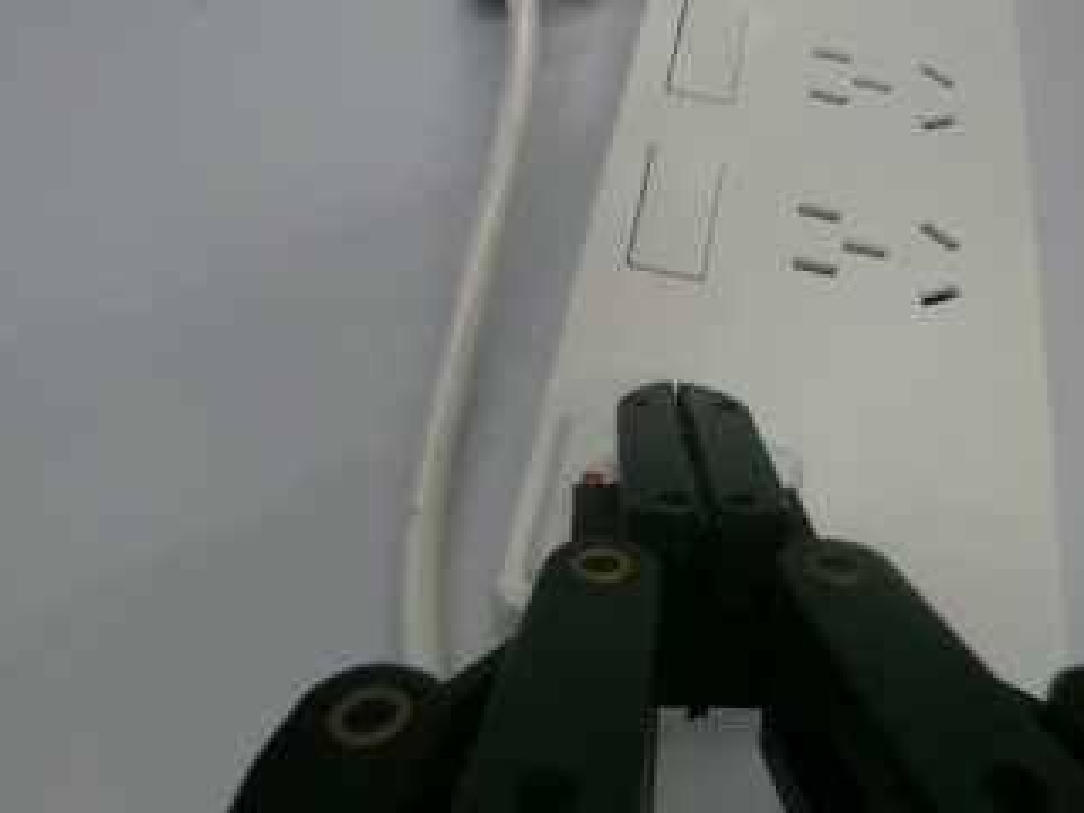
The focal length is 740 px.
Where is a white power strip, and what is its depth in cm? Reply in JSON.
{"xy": [807, 279], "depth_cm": 13.0}
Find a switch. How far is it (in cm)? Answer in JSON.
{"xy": [665, 245], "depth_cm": 13.0}
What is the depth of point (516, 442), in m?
0.138
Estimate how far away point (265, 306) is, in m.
0.146
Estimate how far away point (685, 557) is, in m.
0.076
